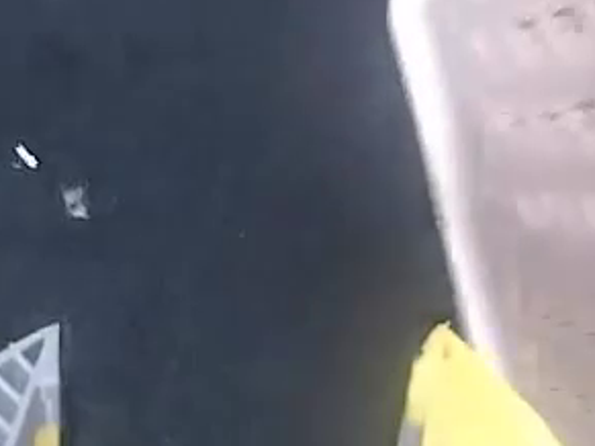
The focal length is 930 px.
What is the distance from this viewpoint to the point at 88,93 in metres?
0.223

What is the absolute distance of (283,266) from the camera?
0.749ft

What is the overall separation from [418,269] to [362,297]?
0.015 m

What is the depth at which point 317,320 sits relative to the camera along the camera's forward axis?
231 millimetres

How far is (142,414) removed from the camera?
0.227 m

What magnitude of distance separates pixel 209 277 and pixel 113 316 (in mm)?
25

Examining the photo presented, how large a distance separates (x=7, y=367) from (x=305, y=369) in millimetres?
126

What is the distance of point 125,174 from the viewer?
0.737 ft

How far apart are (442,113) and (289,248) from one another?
48mm

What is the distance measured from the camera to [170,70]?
0.224m

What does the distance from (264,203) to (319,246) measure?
0.017 meters

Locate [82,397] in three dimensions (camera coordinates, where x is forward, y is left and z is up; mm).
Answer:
(224, 52, -43)

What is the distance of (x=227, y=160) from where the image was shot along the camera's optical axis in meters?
0.227

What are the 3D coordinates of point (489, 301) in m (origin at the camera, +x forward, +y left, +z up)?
(0.226, -0.044, -0.018)

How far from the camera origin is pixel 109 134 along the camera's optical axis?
224 millimetres

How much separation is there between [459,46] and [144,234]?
0.085 m

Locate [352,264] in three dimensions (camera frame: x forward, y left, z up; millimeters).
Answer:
(231, -13, -10)

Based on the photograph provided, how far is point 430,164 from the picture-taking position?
23.3 cm
